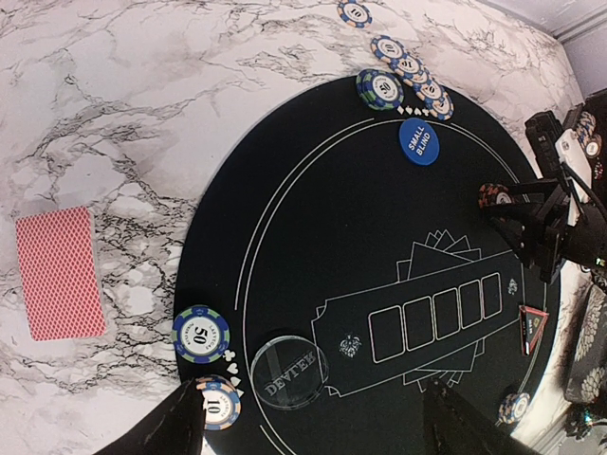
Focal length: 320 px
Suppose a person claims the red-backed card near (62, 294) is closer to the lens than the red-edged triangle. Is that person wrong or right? right
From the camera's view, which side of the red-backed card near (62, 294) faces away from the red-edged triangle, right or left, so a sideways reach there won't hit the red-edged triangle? left
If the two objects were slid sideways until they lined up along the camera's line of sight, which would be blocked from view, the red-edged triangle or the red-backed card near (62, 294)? the red-edged triangle
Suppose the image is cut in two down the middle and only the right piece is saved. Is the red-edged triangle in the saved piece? yes
